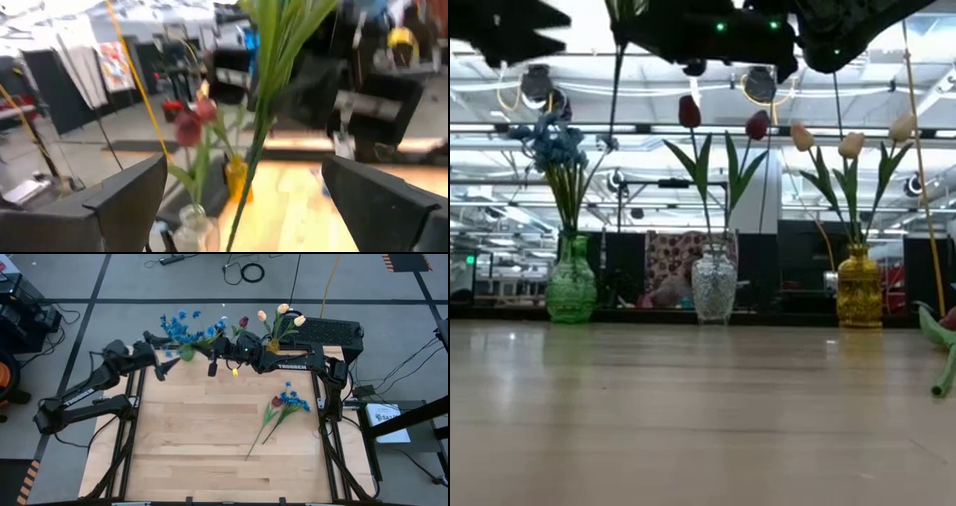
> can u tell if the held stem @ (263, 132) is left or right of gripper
Right.
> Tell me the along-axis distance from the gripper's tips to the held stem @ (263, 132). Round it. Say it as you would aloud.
Five centimetres.
